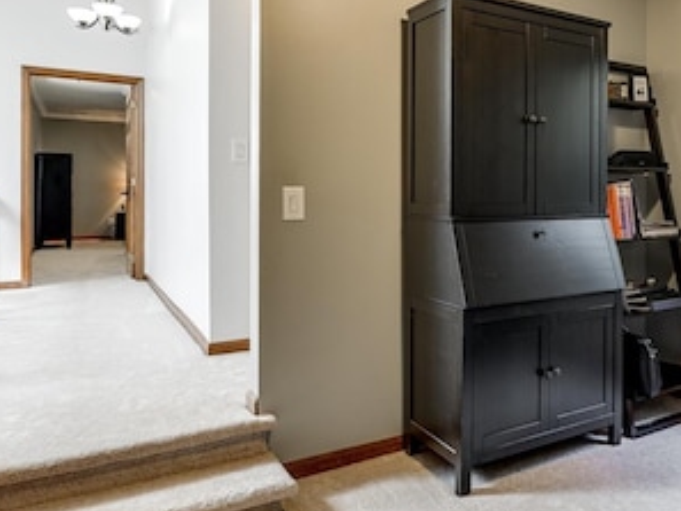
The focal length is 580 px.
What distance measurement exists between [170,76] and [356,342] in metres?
2.99

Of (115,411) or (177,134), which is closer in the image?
(115,411)

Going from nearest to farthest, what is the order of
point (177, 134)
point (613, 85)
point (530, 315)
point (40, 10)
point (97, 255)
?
point (530, 315), point (613, 85), point (177, 134), point (40, 10), point (97, 255)

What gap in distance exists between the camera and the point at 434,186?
2326 millimetres

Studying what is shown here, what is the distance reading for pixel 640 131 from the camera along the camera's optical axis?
124 inches

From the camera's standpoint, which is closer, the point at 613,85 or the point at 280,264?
the point at 280,264

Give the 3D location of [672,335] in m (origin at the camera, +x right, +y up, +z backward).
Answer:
(1.89, -0.45, -3.14)

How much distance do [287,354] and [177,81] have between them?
8.69 ft

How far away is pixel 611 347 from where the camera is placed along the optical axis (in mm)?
2540

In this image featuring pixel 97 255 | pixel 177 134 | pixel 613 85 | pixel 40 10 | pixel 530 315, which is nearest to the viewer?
pixel 530 315

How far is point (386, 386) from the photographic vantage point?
103 inches

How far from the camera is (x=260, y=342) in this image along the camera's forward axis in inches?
94.3

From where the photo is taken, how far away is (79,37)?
5.62 metres

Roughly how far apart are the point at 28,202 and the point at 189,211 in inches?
105

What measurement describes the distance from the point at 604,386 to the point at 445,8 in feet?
5.85

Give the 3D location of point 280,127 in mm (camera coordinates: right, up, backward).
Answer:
(-224, 525, -2330)

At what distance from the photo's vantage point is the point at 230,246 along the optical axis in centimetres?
331

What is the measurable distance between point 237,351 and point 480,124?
1887 millimetres

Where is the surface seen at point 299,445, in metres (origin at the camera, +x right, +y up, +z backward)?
(-0.14, -0.75, -2.49)

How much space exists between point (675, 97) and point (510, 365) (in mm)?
1911

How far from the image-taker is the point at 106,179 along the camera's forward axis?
11236 mm

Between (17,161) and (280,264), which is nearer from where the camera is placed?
(280,264)

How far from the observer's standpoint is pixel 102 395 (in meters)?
2.72
